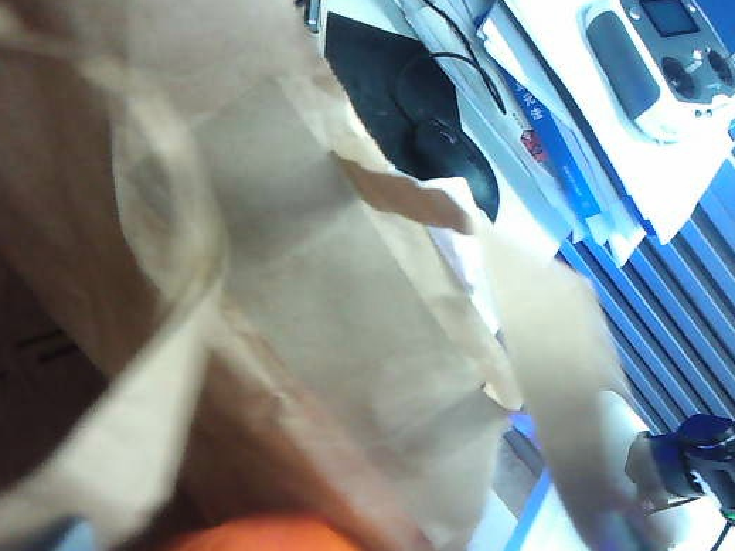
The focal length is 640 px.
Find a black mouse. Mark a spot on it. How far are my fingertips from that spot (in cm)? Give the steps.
Where the fingertips would meet: pixel (344, 527), depth ≈ 9.5 cm
Black mouse: pixel (446, 153), depth ≈ 59.0 cm
Forward = object depth − fingertip depth = 59.0 − 9.5 = 49.5 cm
Right of the fingertips ≈ 4.6 cm
Down from the fingertips ≈ -14.4 cm
Total distance = √(forward² + right² + down²) = √(49.5² + 4.6² + (-14.4)²) = 51.8 cm
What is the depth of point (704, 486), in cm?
54.8
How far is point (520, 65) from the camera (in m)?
0.586
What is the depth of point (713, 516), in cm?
60.1
